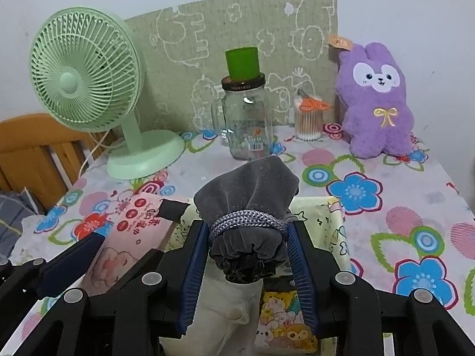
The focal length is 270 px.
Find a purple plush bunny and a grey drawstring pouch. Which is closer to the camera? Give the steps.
Purple plush bunny: at (377, 108), depth ≈ 39.5 cm
Grey drawstring pouch: at (248, 207), depth ≈ 11.6 cm
Depths: 11.6 < 39.5
Closer: grey drawstring pouch
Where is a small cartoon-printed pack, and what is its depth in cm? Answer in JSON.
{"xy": [284, 325], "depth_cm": 18.2}
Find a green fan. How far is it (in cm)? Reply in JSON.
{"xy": [88, 78], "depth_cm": 31.6}
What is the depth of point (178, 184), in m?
0.426
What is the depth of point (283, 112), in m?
0.557
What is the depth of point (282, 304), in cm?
19.9
